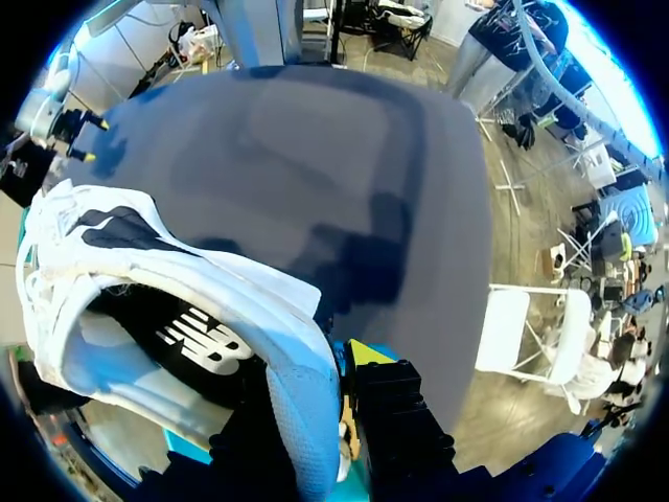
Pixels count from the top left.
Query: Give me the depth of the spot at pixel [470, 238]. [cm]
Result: It's about 41 centimeters away.
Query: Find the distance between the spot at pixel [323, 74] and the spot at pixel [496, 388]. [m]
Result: approx 2.10 meters
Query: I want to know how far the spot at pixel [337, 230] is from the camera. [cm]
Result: That's 39 centimeters.
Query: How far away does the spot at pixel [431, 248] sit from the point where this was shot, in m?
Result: The camera is 0.40 meters from the spot at pixel [431, 248].
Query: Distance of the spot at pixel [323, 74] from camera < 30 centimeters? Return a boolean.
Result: false
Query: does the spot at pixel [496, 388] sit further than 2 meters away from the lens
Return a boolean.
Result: false
